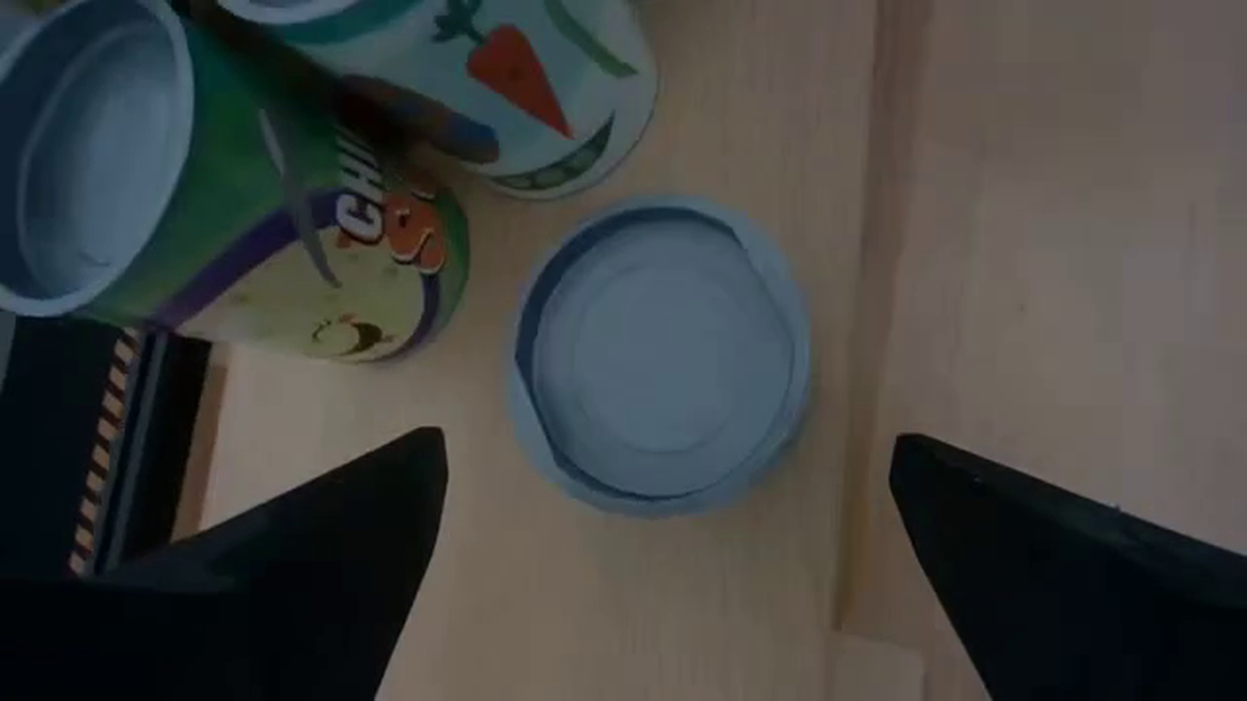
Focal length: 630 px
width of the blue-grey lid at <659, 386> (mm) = 59
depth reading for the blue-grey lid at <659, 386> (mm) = 128
